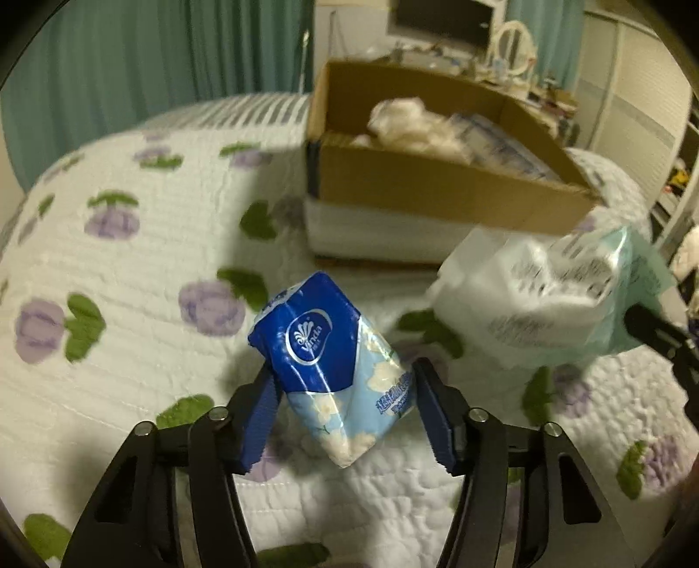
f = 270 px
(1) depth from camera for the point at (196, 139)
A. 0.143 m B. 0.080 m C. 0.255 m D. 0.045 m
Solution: C
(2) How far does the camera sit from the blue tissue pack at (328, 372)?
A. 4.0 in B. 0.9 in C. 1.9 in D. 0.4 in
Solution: A
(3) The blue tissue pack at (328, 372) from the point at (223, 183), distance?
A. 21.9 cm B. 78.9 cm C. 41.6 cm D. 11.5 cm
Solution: A
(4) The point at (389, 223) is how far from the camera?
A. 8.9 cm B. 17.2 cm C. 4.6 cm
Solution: B
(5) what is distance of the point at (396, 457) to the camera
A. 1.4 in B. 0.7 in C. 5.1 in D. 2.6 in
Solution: C
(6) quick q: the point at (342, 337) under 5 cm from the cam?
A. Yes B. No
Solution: B
